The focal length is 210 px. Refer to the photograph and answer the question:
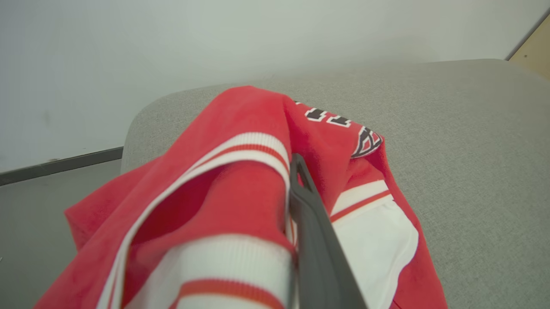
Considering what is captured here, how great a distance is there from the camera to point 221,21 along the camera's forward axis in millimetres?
437

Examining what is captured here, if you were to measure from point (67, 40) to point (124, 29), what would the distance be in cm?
10.5

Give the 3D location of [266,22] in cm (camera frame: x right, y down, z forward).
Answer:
(-1.7, -29.2, 47.0)

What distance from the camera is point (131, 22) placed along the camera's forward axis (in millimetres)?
387

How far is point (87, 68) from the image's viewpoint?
1.398ft

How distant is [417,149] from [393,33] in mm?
522

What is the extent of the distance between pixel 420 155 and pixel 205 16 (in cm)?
45.1

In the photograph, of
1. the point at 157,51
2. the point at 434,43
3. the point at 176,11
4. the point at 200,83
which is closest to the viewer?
the point at 176,11

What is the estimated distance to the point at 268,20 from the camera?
466 mm

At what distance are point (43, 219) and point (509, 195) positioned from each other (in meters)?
0.861

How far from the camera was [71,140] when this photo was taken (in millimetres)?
553

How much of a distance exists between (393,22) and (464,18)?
0.274m

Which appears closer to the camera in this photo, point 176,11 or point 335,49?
point 176,11

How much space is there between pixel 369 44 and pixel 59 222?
92.0 centimetres

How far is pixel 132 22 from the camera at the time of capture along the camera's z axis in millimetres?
388

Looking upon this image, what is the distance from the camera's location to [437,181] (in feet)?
0.731

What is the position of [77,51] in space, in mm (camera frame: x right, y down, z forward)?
(-381, -199, 395)

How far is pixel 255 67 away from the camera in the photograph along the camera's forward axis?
1.829ft

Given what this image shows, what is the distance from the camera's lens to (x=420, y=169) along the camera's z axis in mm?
230

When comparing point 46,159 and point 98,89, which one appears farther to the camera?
point 46,159

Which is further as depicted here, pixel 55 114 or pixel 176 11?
pixel 55 114

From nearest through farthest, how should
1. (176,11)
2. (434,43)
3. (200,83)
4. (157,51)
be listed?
(176,11)
(157,51)
(200,83)
(434,43)

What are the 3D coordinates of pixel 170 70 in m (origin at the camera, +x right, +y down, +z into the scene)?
(-0.242, -0.194, 0.491)
